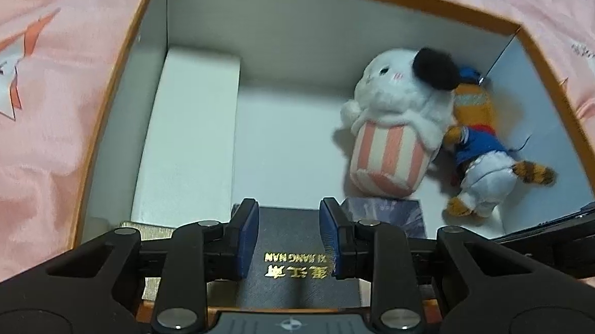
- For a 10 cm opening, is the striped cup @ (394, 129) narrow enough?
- Yes.
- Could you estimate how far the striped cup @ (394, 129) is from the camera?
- 24.9 cm.
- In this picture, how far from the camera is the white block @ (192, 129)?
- 24.4 cm.
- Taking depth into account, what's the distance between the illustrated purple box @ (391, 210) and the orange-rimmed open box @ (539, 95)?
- 15.3 cm.
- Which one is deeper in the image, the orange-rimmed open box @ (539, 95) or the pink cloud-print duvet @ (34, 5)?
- The pink cloud-print duvet.
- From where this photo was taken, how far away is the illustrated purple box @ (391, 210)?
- 24.4 cm.
